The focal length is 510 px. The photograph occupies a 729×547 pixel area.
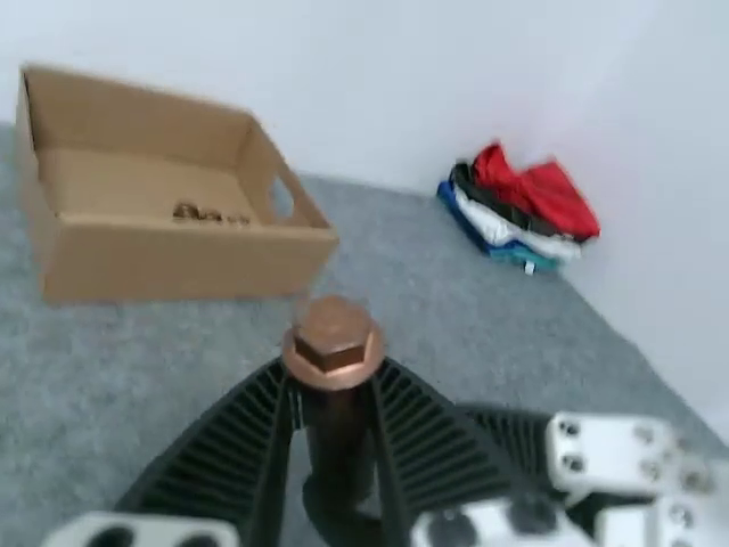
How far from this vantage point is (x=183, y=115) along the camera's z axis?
0.458 metres

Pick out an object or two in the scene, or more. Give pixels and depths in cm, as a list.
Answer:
- copper-coloured bolt [333,343]: 10.9 cm

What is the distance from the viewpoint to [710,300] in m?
0.596

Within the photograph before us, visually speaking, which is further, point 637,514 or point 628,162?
point 628,162

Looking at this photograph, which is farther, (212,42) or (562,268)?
(562,268)

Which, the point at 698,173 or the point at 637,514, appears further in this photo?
the point at 698,173

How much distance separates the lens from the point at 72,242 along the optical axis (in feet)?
0.931

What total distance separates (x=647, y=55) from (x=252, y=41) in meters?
0.503

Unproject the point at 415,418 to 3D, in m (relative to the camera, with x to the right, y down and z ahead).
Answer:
(0.010, 0.028, 0.101)

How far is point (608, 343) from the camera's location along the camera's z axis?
2.122 ft

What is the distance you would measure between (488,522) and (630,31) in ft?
2.566

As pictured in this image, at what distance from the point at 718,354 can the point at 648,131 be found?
28.4 centimetres

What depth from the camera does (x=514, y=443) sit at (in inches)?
5.55

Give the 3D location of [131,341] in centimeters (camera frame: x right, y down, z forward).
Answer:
(-14.2, 4.1, 31.7)

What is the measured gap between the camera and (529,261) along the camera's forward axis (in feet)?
2.280

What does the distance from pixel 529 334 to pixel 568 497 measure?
1.493 ft

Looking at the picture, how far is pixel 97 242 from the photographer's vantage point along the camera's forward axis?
291 millimetres

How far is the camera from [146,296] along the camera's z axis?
1.120 ft
